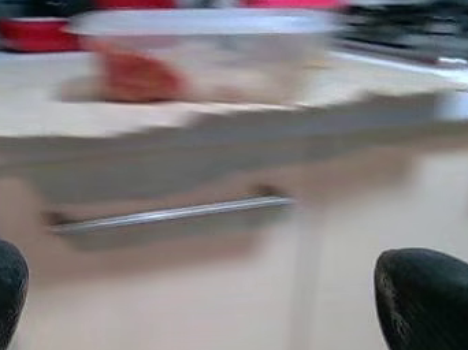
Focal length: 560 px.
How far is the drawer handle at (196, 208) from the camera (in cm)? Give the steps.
True size ≈ 21.6 cm
Edges: (48, 226), (291, 197)
Apparent size = √((291 - 48)² + (226 - 197)²) = 245 px
Distance from the camera = focal length · true size / apparent size = 560 · 21.6 / 245 = 49.4 cm
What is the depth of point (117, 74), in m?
0.409
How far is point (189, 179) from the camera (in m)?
0.469
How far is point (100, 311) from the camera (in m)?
0.500
